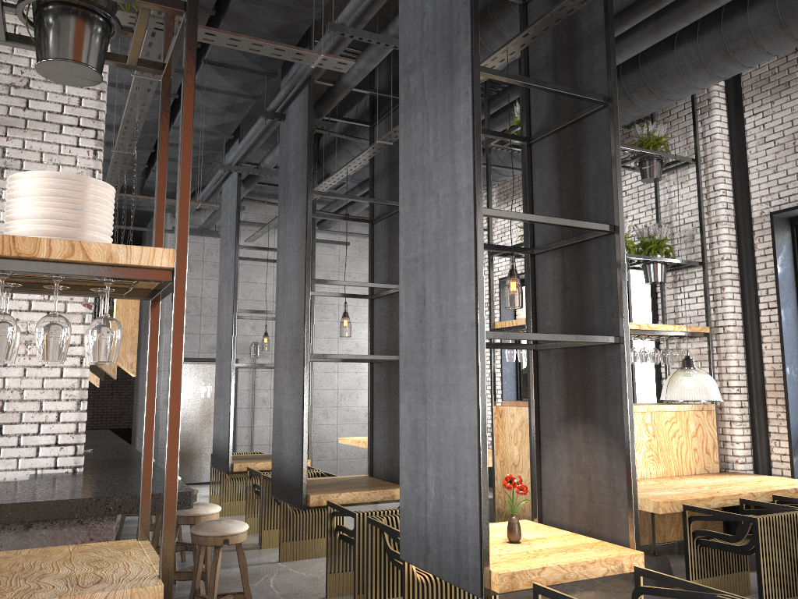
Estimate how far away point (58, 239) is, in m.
2.31
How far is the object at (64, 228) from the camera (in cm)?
233.5
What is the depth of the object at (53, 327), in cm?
238.7
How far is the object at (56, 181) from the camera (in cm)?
235.8
